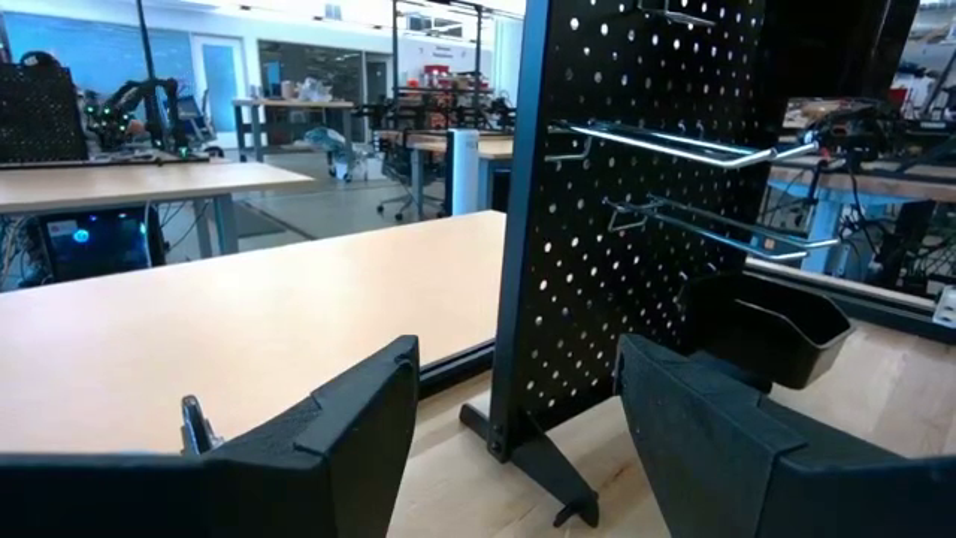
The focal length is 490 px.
Q: If I flick the peg board @ (x=628, y=178) sideways toward whichever left-or-right border of the image is farthest, does it go right or left?
A: left
Q: Would the black box holder @ (x=765, y=323) have to move leftward in the picture to reach its centre?
A: yes
